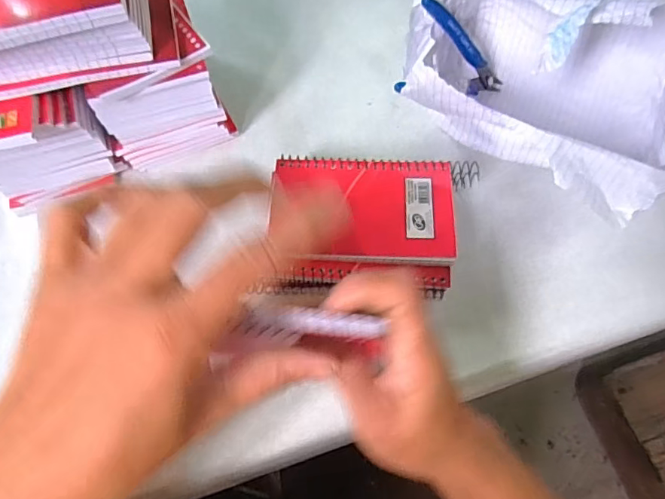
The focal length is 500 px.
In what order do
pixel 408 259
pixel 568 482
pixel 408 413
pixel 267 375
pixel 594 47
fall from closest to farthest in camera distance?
pixel 267 375 → pixel 408 413 → pixel 408 259 → pixel 594 47 → pixel 568 482

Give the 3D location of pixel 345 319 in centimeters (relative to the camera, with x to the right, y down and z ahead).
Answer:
(0.6, 2.9, 20.7)

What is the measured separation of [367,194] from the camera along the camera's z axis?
359mm

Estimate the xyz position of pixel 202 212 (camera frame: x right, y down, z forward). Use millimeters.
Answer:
(-47, -14, 182)

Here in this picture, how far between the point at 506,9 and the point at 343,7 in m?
0.163

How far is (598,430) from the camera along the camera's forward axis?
1.039 metres

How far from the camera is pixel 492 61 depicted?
1.441 ft

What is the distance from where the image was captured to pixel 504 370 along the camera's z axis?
0.336 metres

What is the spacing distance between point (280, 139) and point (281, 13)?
157 millimetres

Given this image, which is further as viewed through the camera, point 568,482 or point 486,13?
point 568,482

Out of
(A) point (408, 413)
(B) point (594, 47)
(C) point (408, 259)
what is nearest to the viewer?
(A) point (408, 413)

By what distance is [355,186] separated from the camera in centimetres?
36.3

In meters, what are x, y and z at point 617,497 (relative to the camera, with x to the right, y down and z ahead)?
(0.587, 0.510, 1.005)

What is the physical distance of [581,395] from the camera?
1.070 meters

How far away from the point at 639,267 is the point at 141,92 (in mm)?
383

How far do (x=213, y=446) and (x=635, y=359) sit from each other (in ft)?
3.053

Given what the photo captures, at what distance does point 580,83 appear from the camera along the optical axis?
0.415 meters

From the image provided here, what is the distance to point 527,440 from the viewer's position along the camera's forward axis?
3.546 ft

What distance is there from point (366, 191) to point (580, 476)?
0.994 meters

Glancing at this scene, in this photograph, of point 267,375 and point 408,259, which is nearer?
point 267,375

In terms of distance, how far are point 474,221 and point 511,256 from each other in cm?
4.0

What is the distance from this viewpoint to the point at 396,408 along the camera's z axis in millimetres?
227

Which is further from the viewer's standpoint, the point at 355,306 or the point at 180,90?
the point at 180,90
